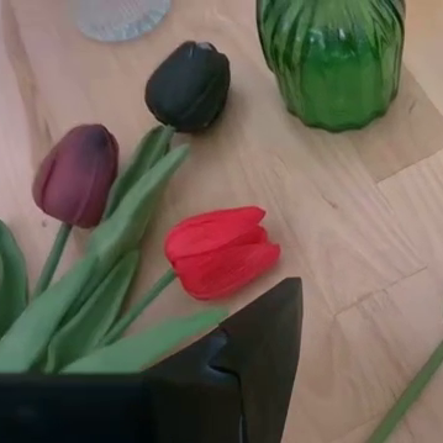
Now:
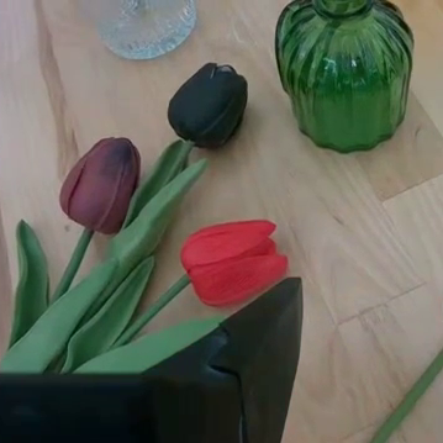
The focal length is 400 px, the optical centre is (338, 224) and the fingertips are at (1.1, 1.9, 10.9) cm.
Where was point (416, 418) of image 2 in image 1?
[422, 407]
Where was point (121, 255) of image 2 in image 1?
[101, 249]
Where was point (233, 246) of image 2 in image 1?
[221, 235]
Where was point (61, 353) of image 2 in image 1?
[44, 354]
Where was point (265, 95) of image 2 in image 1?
[249, 74]
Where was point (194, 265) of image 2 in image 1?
[179, 257]
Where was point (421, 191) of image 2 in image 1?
[418, 170]
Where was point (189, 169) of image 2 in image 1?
[169, 156]
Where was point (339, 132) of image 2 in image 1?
[329, 110]
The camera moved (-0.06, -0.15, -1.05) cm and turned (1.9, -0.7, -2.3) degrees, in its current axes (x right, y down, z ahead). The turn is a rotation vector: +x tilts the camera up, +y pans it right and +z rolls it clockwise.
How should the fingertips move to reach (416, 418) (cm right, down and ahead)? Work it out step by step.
In image 1: (422, 407)
Lens distortion: small
Corrected for the turn = (422, 407) rotated by (-1.9, 0.7, 2.3) degrees = (421, 427)
Disparity in y = 427 - 418 = 9 px, too small to triangulate
Estimated depth: about 16.4 cm
Right of the camera = (x - centre x) * depth / focal length = (416 - 338) * 16.4 / 400 = 3.2 cm
Down from the camera = (y - centre y) * depth / focal length = (418 - 224) * 16.4 / 400 = 8.0 cm
Offset = (right, down, depth) - fingertips = (3.2, 8.0, 16.4) - (1.1, 1.9, 10.9) = (2.1, 6.1, 5.5) cm
Between the fingers? no
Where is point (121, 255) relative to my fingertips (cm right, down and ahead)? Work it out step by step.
In image 1: (101, 249)
Lens distortion: small
Corrected for the turn = (101, 249) rotated by (-1.9, 0.7, 2.3) degrees = (106, 253)
Disparity in x = 106 - 121 = -15 px
Pixels from centre = 106 - 338 = -232 px
Depth = (focal length * move right - pixels from centre * move ahead) / disparity = (400 * (-0.06) - (-232) * (-1.05)) / (-15) = (-24 - 243.6) / (-15) = -267.6 / (-15) = 17.8 cm
Right of the camera = (x - centre x) * depth / focal length = (121 - 338) * 17.8 / 400 = -9.7 cm
Down from the camera = (y - centre y) * depth / focal length = (255 - 224) * 17.8 / 400 = 1.4 cm
Offset = (right, down, depth) - fingertips = (-9.7, 1.4, 17.8) - (1.1, 1.9, 10.9) = (-10.8, -0.5, 6.9) cm
Between the fingers? no
